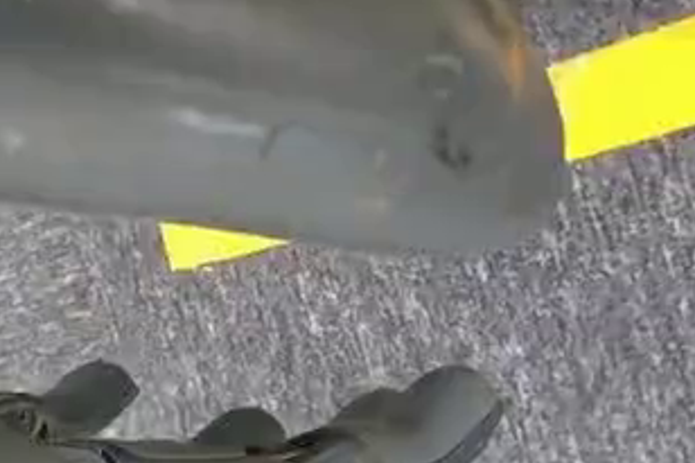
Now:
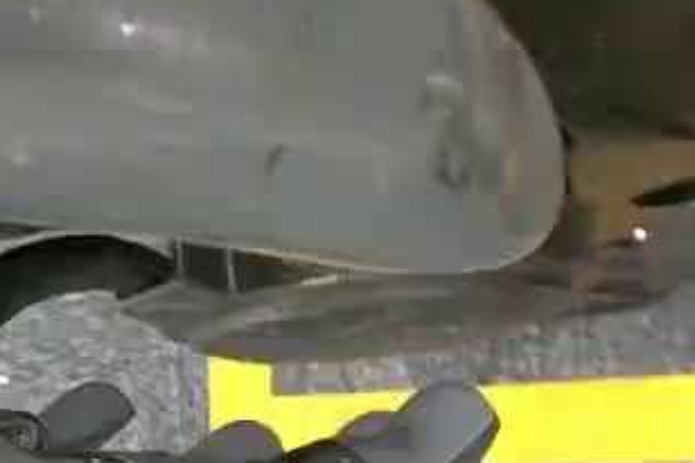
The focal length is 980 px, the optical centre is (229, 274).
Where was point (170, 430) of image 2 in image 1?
[124, 246]
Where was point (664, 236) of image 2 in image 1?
out of view
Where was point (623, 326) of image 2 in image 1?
out of view
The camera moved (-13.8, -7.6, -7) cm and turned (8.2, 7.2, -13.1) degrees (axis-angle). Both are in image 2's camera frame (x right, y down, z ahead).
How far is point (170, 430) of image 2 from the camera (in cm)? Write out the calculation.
Same point in image 1: (124, 246)
Lens distortion: small
Without the rotation = (124, 246) rotated by (-8.2, -7.2, 13.1) degrees = (-10, 349)
Shift in x = -10 − 170 = -180 px
Pixels from centre = -10 − 229 = -239 px
Depth = (focal length × move right − pixels from centre × move ahead) ÷ shift = (980 × (-13.8) − (-239) × (-7)) ÷ (-180) = (-13524 − 1673) ÷ (-180) = -15197 ÷ (-180) = 84.4 cm
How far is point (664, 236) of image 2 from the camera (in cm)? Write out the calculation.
Same point in image 1: out of view, so can't triangulate
Estimated depth ≈ 68.3 cm
